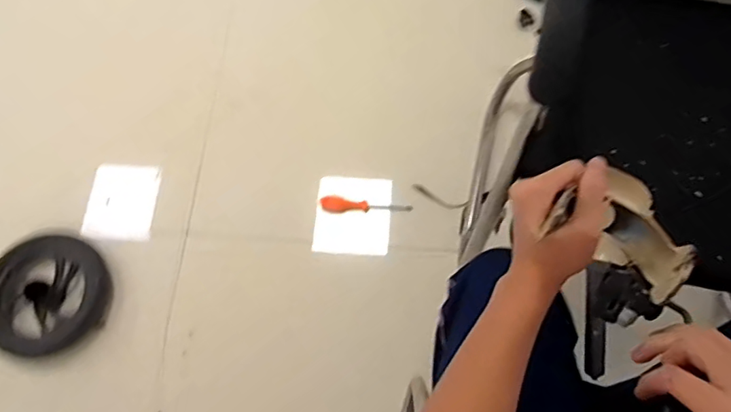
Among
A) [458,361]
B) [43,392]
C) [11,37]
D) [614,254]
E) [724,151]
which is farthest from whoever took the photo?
[11,37]

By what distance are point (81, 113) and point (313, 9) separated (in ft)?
2.202

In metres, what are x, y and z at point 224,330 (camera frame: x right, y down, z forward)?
(-0.303, 0.268, 1.168)

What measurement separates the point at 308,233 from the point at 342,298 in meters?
0.171

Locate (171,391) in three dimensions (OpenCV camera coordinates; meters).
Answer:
(-0.390, 0.373, 1.091)

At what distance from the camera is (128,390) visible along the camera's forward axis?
1.081m

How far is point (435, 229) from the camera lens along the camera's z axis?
122.3 centimetres

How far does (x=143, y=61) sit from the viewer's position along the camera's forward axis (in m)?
1.450

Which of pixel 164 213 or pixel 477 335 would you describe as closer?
pixel 477 335

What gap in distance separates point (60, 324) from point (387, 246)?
0.711 metres

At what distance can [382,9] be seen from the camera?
4.999 feet

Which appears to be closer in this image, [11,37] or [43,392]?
[43,392]

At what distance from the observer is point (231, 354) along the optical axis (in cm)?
115.9

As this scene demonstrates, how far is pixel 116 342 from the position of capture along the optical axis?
3.670 feet

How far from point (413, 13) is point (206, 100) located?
0.628m

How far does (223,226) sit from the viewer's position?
1.217 metres

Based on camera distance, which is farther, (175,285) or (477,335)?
(175,285)

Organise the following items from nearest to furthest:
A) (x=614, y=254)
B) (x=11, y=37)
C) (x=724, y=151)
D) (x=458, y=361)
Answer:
(x=458, y=361), (x=614, y=254), (x=724, y=151), (x=11, y=37)

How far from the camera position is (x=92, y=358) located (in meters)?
1.110

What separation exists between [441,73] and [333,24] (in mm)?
342

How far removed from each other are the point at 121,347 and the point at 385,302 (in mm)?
571

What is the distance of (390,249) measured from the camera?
1254 millimetres

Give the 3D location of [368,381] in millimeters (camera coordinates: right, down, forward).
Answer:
(7, 395, 1227)
